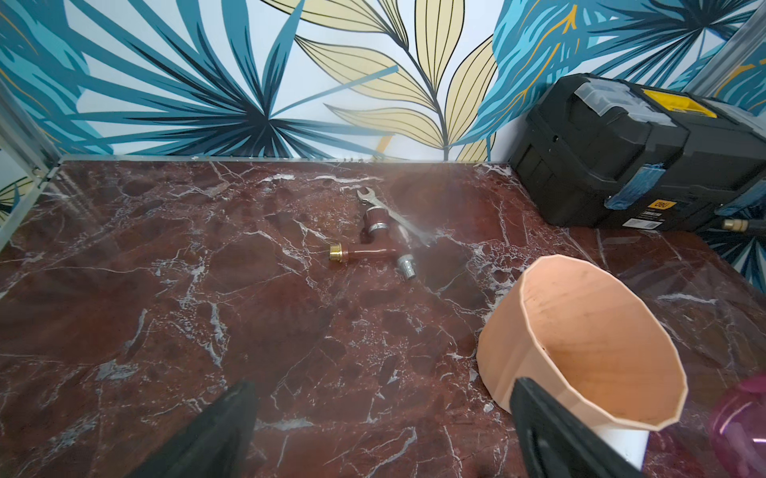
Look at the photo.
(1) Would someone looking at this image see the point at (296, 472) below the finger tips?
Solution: yes
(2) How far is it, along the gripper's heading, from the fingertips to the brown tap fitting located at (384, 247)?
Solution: approximately 25.6 cm
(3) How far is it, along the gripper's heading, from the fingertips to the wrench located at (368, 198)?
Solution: approximately 35.2 cm
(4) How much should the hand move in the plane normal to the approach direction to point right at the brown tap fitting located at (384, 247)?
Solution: right by 0.3 cm, then down by 8.7 cm
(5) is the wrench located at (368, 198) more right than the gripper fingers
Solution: no
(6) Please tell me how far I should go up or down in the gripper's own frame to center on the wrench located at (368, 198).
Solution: down by 5.4 cm
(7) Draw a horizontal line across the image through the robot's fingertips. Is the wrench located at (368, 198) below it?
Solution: no
